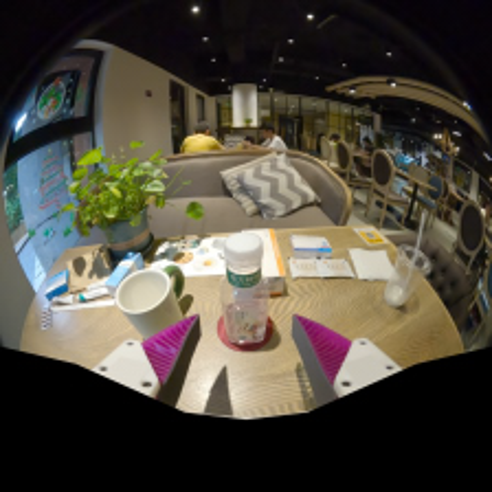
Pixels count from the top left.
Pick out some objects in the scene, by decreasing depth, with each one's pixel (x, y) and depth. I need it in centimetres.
wooden chair: [326, 150], 320.8 cm
wooden chair: [345, 157], 228.4 cm
wooden chair: [383, 172], 172.1 cm
gray sofa: [207, 185], 131.4 cm
gray zigzag pillow: [275, 187], 110.3 cm
blue and white box: [304, 247], 42.9 cm
white napkin: [370, 264], 39.9 cm
blue and white box: [132, 262], 36.2 cm
green potted plant: [110, 194], 32.7 cm
red round coaster: [225, 339], 26.9 cm
white mug: [148, 299], 26.4 cm
clear plastic bottle: [244, 293], 20.6 cm

